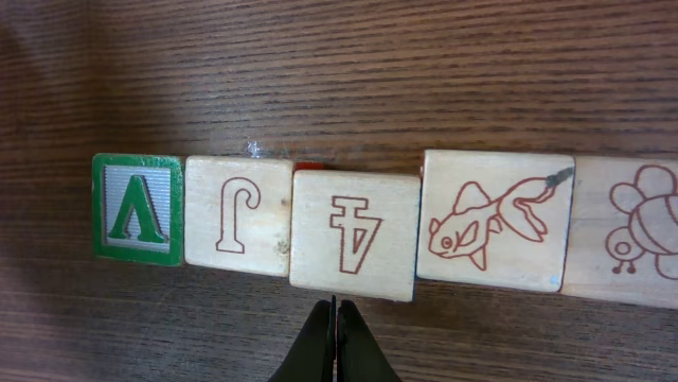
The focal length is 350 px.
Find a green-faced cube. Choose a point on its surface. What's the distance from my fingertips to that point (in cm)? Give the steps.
Where the fingertips would meet: pixel (335, 316), depth ≈ 9.5 cm
Green-faced cube: pixel (138, 191), depth ≈ 9.3 cm
Forward = object depth - fingertip depth = 9.3 - 9.5 = -0.2 cm
Right of the fingertips ≈ -5.3 cm
Down from the fingertips ≈ -3.4 cm
Straight-line distance = sqrt(forward^2 + right^2 + down^2) = sqrt((-0.2)^2 + (-5.3)^2 + (-3.4)^2) = 6.3 cm
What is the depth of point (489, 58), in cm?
9.9
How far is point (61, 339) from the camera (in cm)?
14.0
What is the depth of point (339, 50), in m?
0.108
